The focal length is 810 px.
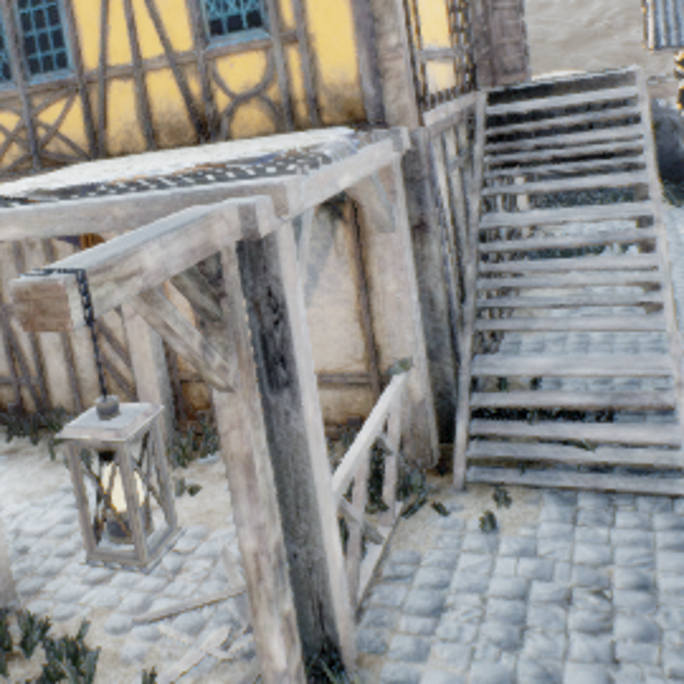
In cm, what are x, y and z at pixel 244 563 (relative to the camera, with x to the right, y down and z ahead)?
(-56, 116, 459)

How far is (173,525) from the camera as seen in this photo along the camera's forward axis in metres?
3.20

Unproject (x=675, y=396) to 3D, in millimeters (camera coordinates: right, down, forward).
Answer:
(2603, 355, 7317)

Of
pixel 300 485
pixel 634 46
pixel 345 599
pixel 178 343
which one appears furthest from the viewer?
pixel 634 46

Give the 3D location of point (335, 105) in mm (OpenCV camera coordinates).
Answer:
(-61, -2181, 7284)

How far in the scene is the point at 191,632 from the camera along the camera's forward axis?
19.2 ft

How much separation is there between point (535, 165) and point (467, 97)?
4.11 feet

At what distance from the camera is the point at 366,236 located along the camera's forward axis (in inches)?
302

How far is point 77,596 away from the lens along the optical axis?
6.33m

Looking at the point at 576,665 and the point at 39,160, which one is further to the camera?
the point at 39,160

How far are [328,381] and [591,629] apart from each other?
335 cm

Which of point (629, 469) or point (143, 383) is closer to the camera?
point (629, 469)

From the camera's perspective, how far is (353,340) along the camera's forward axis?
807 centimetres

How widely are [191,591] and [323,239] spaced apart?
333cm

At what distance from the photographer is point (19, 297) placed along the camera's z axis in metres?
2.82

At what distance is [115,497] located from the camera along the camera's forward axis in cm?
303

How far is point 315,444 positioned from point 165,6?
4.81 m

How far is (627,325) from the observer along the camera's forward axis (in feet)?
25.8

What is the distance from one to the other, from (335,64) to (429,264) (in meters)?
2.01

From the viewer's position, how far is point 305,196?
489 cm

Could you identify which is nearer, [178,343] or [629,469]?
[178,343]

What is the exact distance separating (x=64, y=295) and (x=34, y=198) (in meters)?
2.99

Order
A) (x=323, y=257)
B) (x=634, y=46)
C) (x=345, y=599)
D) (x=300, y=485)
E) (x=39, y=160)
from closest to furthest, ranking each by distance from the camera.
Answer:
(x=300, y=485) → (x=345, y=599) → (x=323, y=257) → (x=39, y=160) → (x=634, y=46)
